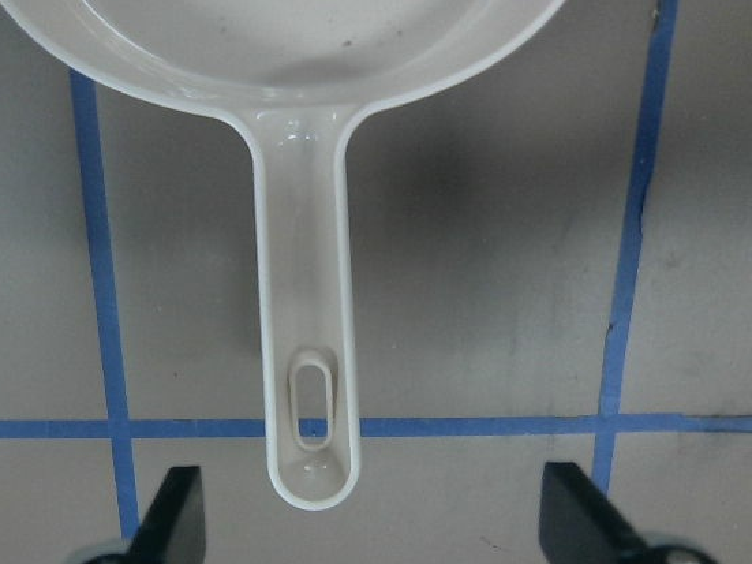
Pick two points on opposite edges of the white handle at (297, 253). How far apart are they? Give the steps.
Real size: about 12.9 cm
Opposite edges: (294, 111), (303, 509)
Size in pixels = sqrt((303 - 294)^2 + (509 - 111)^2) = 398 px
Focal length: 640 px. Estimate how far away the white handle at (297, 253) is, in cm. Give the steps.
Distance from the camera = focal length * real size / size in pixels = 640 * 12.9 / 398 = 20.7 cm
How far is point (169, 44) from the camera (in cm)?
25.5
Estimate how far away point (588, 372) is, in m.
0.304
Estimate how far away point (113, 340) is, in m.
0.294
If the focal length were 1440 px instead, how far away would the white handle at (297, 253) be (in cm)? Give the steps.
Distance from the camera = focal length * real size / size in pixels = 1440 * 12.9 / 398 = 46.7 cm
